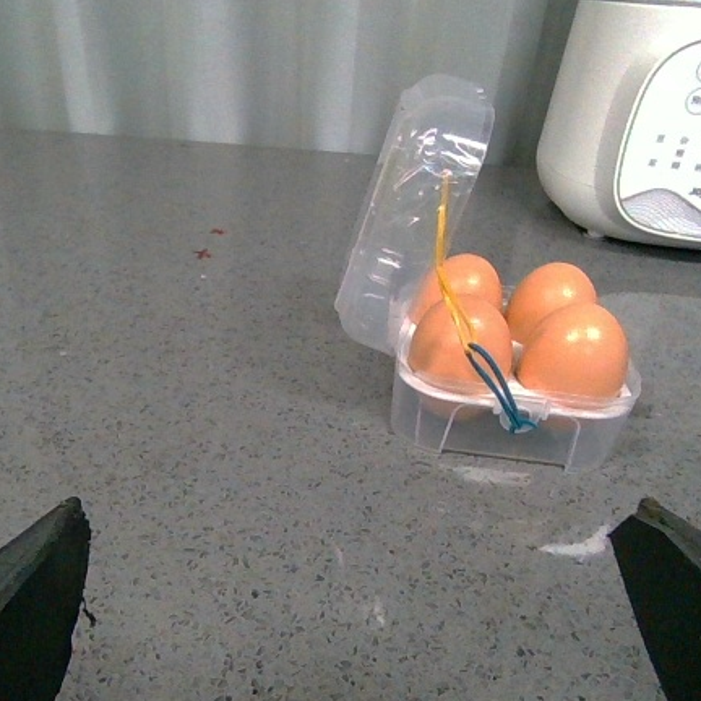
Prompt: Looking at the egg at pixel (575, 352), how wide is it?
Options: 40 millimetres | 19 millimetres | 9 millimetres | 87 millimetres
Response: 40 millimetres

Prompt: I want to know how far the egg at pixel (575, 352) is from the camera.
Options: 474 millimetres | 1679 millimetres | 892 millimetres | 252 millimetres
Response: 252 millimetres

